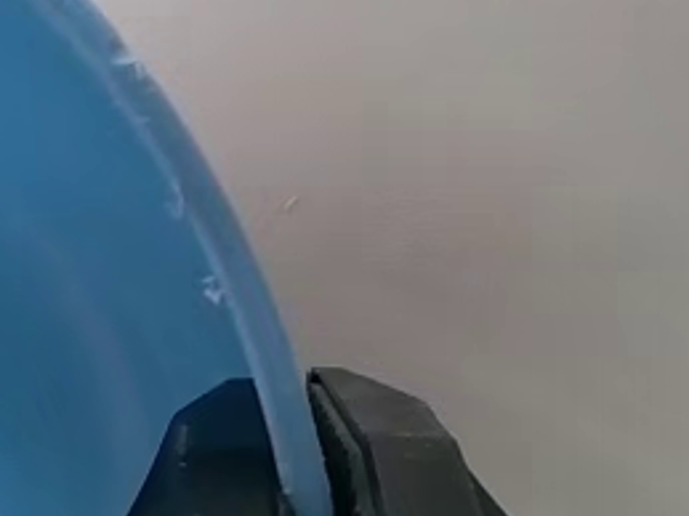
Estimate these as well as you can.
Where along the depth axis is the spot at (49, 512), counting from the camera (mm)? ~116 mm.
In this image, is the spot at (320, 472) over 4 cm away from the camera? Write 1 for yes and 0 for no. 1
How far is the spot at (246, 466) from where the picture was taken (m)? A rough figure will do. ~0.07 m.
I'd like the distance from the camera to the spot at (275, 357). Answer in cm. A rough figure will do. ~7 cm.
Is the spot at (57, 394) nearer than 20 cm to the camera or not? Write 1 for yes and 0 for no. 1
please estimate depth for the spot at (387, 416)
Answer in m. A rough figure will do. ~0.08 m.
